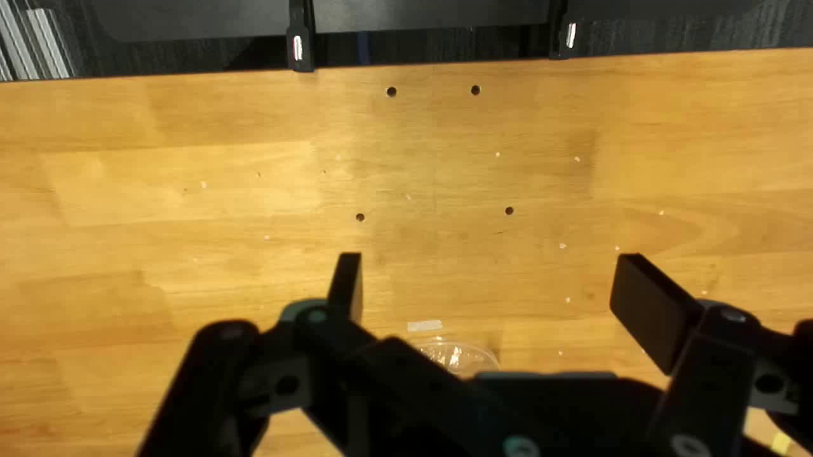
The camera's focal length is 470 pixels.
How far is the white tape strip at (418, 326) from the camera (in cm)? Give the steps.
Actual size ~ 4.3 cm
Endpoints: (406, 328), (442, 324)
Size in the image = sqrt((442 - 406)**2 + (328 - 324)**2) = 36 px
Distance from the camera = focal length * actual size / size in the image = 470 * 4.3 / 36 = 56.1 cm
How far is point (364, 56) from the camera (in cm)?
45.7
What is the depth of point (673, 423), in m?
0.072
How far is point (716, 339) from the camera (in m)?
0.101
